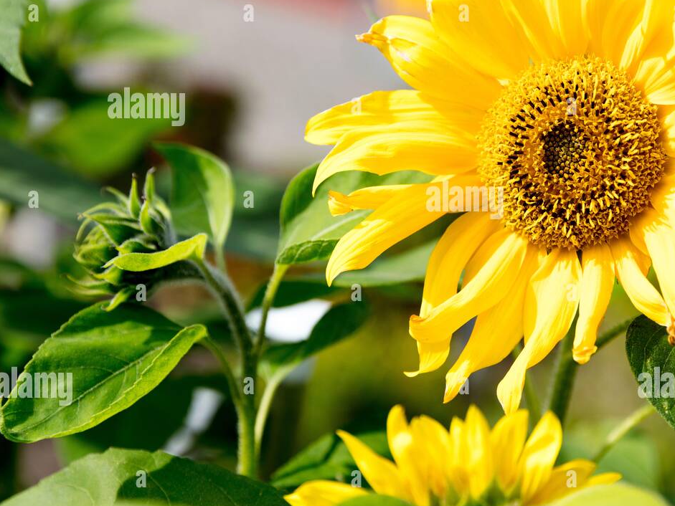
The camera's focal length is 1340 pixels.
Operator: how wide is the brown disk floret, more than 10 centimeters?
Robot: no
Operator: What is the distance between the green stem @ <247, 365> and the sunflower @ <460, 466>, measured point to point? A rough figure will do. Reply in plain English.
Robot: Approximately 7 centimeters.
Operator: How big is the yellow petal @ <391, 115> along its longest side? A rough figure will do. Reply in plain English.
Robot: That's around 5 centimeters.
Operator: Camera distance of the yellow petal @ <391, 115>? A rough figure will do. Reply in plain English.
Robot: Roughly 38 centimeters.
